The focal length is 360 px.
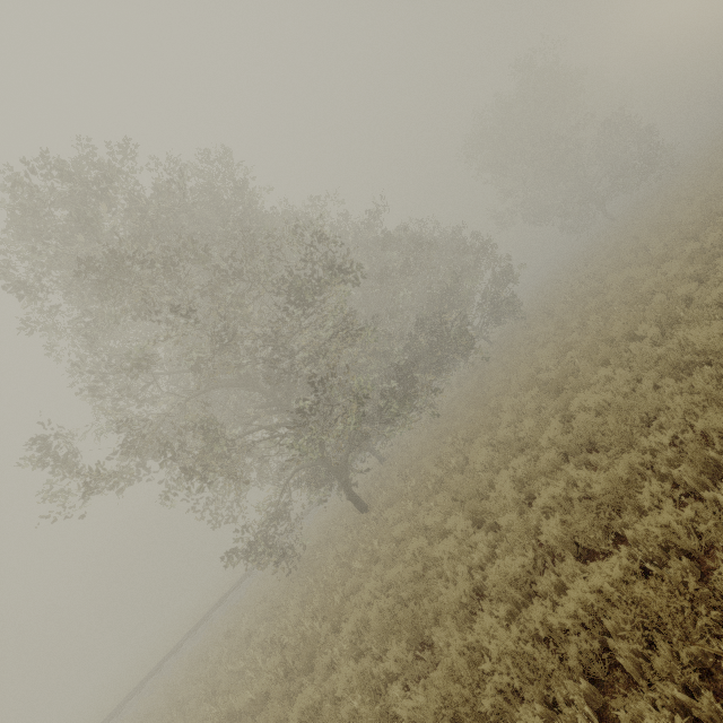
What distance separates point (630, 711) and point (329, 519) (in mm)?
19491

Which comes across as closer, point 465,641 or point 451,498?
point 465,641

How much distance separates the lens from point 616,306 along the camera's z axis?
1359cm

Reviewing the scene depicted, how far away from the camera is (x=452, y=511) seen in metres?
9.38

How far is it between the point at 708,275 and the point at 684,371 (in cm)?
493

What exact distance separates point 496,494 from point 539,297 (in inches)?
1066

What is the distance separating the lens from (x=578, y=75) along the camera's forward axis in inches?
1241

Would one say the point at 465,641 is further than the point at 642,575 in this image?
Yes

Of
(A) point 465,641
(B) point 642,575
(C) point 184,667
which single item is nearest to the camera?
(B) point 642,575

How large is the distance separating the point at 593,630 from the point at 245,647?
46.5 ft

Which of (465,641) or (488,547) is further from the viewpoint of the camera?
(488,547)

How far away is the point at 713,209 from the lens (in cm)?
1340

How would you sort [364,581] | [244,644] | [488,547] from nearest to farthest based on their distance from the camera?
1. [488,547]
2. [364,581]
3. [244,644]

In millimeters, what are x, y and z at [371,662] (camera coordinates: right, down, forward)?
(193, 6057, 7273)

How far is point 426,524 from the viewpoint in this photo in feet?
33.2

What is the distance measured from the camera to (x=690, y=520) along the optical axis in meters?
4.37

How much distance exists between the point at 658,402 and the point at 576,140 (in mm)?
33981
